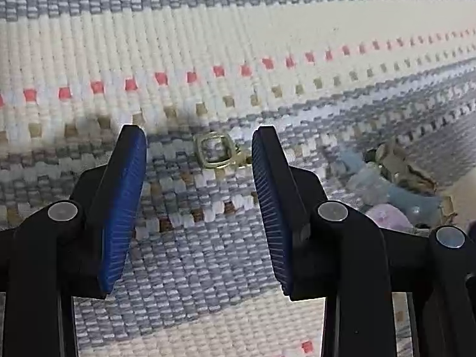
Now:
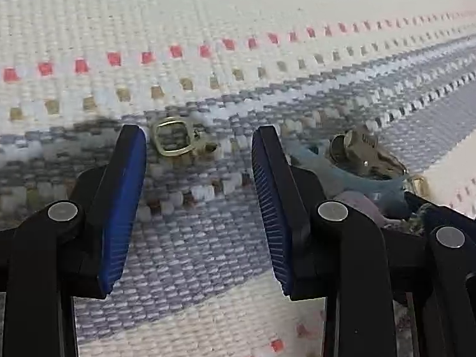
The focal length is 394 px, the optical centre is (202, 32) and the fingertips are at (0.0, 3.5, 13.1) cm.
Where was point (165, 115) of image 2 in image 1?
[209, 130]
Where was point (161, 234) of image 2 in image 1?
[203, 240]
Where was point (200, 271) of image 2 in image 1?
[238, 275]
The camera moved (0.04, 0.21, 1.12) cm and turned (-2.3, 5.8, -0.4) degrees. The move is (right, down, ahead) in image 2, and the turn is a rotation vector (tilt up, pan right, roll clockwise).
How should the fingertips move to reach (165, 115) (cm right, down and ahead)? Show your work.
Match in image 1: (209, 130)
Lens distortion: small
Corrected for the turn = (209, 130) rotated by (2.3, -5.8, 0.4) degrees = (169, 114)
Shift in x = 169 − 165 = 4 px, too small to triangulate
Depth ≈ 14.0 cm
Right of the camera = (x − centre x) × depth / focal length = (165 − 202) × 14.0 / 394 = -1.3 cm
Down from the camera = (y − centre y) × depth / focal length = (115 − 32) × 14.0 / 394 = 2.9 cm
Offset = (right, down, depth) − fingertips = (-1.3, 2.9, 14.0) − (0.0, 3.5, 13.1) = (-1.3, -0.6, 0.9) cm
Would closing now pinch that exact spot? maybe
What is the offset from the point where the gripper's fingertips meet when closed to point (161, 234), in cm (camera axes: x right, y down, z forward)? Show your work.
Match in image 1: (203, 240)
Lens distortion: too large to triangulate
Depth ≈ 11.8 cm
Right of the camera ≈ -1.4 cm
Down from the camera ≈ 6.7 cm
Offset = (right, down, depth) − fingertips = (-1.4, 6.7, 11.8) − (0.0, 3.5, 13.1) = (-1.4, 3.2, -1.3) cm
Would closing now pinch that exact spot? no
